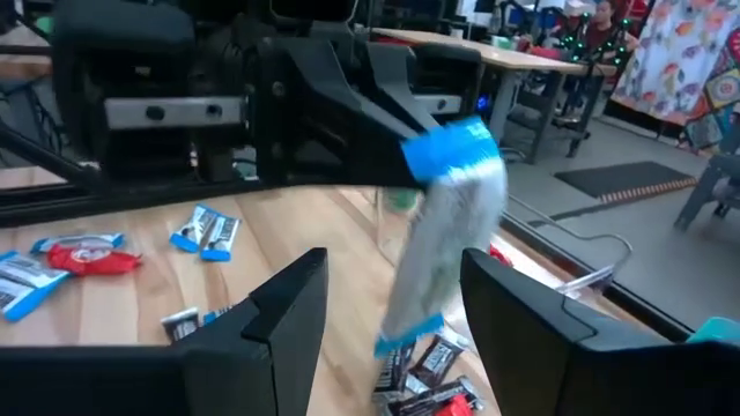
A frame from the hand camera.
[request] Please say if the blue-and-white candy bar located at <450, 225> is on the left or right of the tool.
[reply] right
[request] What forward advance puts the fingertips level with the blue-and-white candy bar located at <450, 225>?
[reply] 0.014 m
